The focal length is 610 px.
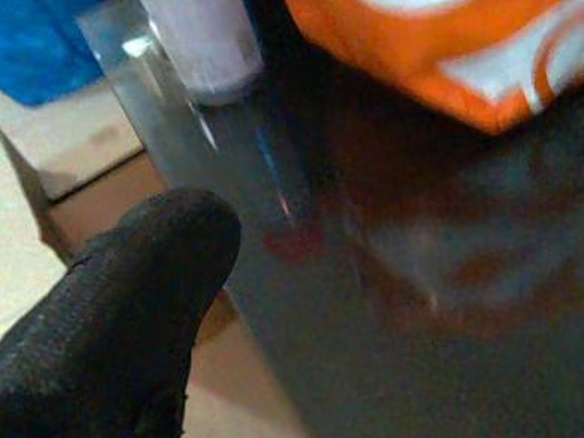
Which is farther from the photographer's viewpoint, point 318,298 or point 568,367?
point 318,298

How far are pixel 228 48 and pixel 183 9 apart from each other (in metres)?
0.038

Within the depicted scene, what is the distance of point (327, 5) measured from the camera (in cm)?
30.5

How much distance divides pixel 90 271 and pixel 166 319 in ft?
0.036

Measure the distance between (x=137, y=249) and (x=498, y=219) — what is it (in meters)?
0.249

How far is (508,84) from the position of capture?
297 millimetres

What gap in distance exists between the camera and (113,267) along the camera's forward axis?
0.075 metres

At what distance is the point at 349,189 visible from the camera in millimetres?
336

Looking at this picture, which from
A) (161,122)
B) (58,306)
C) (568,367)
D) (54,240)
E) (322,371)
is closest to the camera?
(58,306)

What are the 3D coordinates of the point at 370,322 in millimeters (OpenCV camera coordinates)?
(37, 48, 281)

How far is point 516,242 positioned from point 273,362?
12.9 cm

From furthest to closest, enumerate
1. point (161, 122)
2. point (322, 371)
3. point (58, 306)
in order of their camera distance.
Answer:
point (161, 122) → point (322, 371) → point (58, 306)

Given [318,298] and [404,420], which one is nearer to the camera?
[404,420]

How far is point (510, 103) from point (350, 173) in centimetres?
9.6

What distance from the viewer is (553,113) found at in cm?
32.5

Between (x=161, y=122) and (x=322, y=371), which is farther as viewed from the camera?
(x=161, y=122)

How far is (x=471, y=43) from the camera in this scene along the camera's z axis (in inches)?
11.07

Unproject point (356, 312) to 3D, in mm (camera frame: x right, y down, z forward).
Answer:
(31, 44, 287)

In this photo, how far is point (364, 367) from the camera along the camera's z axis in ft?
0.881

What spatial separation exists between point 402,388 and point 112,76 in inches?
13.10

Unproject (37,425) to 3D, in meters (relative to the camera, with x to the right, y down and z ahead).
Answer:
(-0.024, 0.019, 0.061)

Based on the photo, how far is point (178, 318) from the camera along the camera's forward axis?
0.082 meters

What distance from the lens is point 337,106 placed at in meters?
0.379
